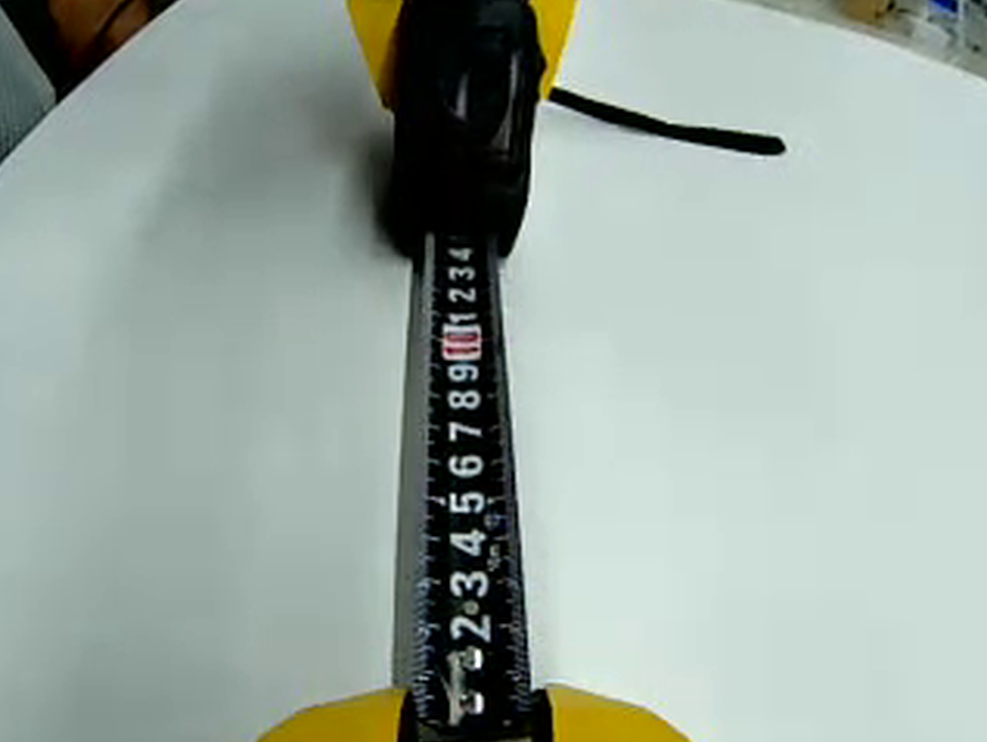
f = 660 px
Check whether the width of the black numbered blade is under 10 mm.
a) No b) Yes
a

